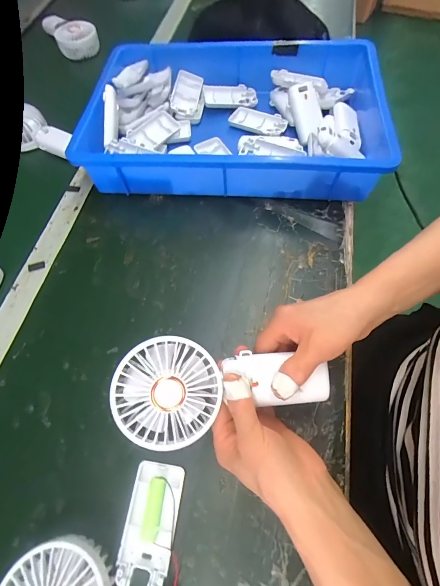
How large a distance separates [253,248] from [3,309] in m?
0.338

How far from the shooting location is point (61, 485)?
0.302 metres

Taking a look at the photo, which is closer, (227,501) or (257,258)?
(227,501)

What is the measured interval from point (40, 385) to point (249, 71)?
588 mm

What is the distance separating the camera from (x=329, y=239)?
418mm

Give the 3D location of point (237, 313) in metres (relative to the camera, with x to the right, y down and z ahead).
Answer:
(0.022, 0.026, 0.380)

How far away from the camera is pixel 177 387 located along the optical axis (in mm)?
241

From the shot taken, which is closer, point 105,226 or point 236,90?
point 105,226

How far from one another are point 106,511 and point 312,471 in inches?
7.80

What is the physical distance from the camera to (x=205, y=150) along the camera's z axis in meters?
0.495

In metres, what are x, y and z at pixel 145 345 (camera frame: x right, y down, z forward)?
(-0.059, 0.042, 0.244)

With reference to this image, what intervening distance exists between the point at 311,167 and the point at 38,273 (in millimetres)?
388

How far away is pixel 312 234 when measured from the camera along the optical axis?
0.422m

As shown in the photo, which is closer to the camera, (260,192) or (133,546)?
(133,546)

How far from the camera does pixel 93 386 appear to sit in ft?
1.135

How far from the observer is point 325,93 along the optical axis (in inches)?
21.76

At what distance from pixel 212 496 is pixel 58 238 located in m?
0.385

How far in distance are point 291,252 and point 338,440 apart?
0.230 meters

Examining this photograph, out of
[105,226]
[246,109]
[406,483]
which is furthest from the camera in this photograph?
[246,109]

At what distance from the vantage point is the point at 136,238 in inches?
17.52

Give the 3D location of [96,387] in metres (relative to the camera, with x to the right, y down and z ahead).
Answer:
(-0.139, 0.106, 0.345)

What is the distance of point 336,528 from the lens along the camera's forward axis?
8.52 inches

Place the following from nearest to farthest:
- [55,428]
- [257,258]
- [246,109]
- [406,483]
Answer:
[406,483] < [55,428] < [257,258] < [246,109]
